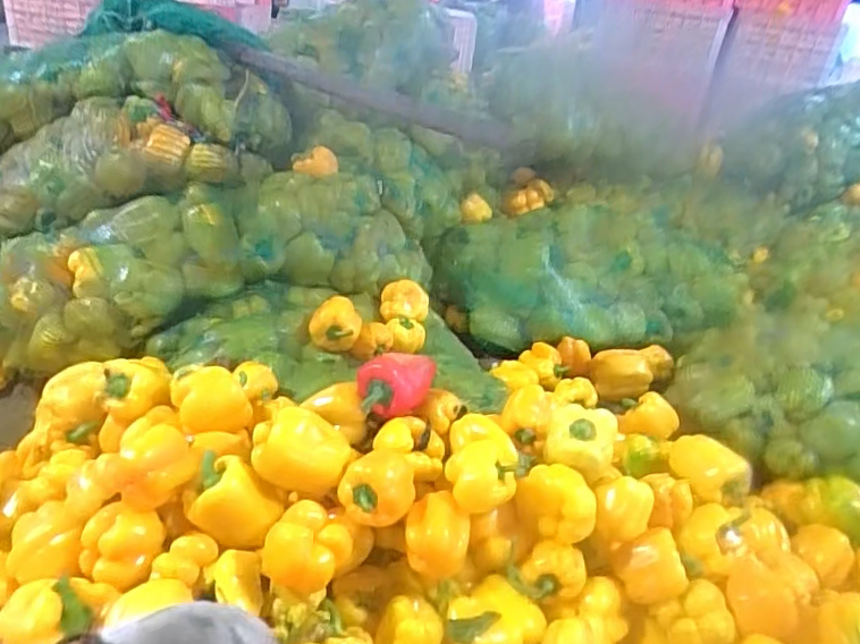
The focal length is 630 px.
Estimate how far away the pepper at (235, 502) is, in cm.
68.9
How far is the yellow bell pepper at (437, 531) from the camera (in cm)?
70.3
